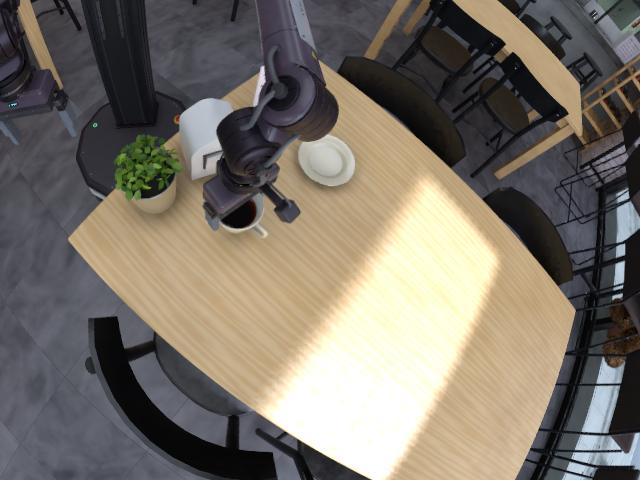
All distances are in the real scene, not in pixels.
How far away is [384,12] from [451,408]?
9.488 ft

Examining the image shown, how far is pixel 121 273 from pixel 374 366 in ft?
1.780

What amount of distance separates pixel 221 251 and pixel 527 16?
2.656m

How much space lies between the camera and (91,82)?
1.355 meters

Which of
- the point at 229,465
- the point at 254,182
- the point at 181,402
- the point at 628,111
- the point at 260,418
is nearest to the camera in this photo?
the point at 254,182

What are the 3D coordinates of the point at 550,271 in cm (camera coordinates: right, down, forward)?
(81.6, 11.1, 94.8)

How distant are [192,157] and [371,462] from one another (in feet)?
2.343

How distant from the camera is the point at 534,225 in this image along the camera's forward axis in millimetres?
937

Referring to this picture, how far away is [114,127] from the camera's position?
1.082 meters

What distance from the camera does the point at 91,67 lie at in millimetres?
1377

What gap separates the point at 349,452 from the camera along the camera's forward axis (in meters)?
0.569

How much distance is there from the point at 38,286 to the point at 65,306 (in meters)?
0.173

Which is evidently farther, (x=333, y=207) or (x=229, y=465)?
(x=333, y=207)

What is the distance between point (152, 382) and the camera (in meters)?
1.099

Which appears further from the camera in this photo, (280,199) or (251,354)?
(251,354)

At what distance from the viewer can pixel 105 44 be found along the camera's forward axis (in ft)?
2.301

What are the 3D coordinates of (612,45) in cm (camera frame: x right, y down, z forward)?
(335.2, -222.9, 215.3)

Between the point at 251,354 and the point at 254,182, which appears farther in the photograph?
the point at 251,354

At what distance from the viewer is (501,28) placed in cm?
143.6

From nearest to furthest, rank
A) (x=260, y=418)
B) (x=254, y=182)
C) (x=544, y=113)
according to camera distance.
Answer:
1. (x=254, y=182)
2. (x=260, y=418)
3. (x=544, y=113)

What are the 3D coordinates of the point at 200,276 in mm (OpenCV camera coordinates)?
(-228, 70, 589)

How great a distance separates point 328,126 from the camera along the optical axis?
34.9cm

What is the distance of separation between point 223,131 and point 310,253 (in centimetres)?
37.1
